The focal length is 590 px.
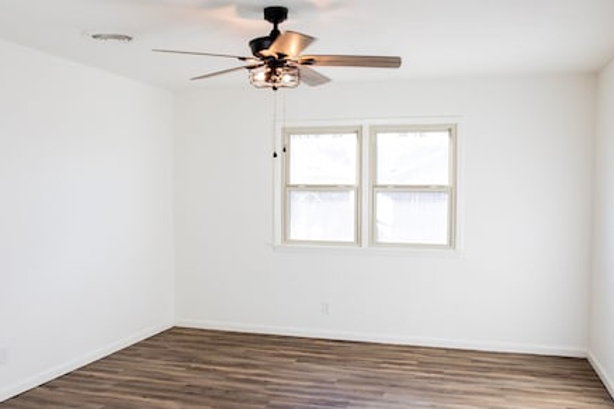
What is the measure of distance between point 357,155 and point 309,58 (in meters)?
2.55

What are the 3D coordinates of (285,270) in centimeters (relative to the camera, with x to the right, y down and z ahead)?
(-22, 69, 608)

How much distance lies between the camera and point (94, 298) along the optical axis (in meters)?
5.09

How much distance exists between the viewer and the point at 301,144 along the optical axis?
6140mm

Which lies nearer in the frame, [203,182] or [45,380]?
[45,380]

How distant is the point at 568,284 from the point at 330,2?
11.8 ft

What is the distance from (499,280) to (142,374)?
3328 mm

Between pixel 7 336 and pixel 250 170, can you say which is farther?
pixel 250 170

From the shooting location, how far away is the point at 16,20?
11.8ft

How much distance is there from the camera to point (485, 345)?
5.57 meters

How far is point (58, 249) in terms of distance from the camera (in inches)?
182

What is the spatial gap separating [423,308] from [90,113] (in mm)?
3563

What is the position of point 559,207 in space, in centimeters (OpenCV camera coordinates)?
(229, 3, 542)

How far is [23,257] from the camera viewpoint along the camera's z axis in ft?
13.9

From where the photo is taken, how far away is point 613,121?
15.3 feet

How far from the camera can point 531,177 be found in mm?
5464

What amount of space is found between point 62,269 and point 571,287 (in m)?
4.45

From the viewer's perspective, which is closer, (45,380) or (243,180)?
(45,380)

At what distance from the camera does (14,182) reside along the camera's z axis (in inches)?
164

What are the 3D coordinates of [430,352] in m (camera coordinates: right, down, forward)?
(1.16, 1.39, 5.50)

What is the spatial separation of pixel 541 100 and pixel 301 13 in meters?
2.90
